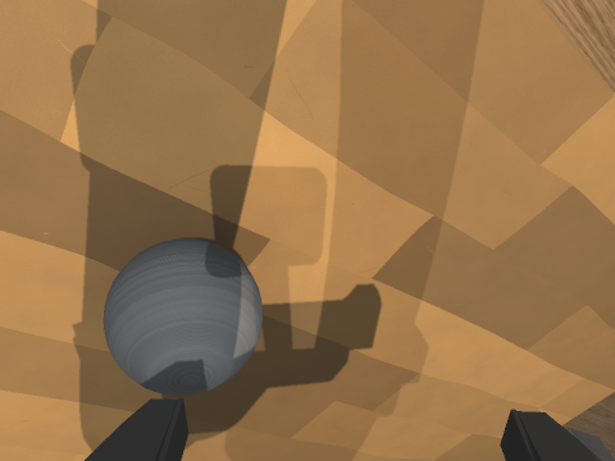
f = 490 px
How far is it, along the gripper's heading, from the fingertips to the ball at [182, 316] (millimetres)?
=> 43 mm
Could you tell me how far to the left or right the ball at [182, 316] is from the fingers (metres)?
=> 0.058 m left
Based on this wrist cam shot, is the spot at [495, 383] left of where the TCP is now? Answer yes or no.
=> No
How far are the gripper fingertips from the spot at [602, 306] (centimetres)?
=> 30.2 cm
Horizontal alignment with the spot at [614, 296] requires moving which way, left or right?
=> Right
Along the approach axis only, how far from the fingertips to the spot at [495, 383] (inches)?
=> 7.7 in
